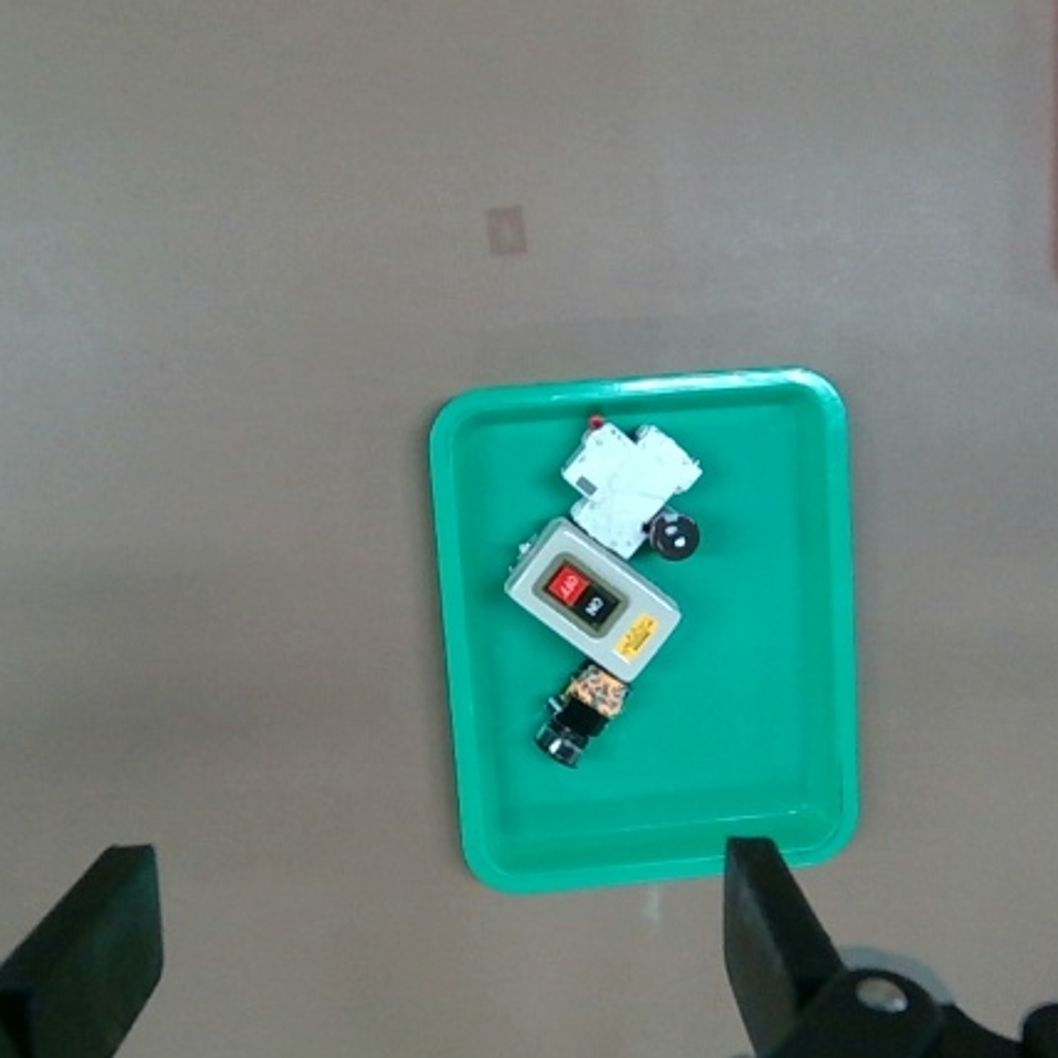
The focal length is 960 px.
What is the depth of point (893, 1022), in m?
0.10
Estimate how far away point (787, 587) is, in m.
0.64
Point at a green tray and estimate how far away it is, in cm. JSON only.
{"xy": [732, 740], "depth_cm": 65.1}
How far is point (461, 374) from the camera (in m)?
0.62
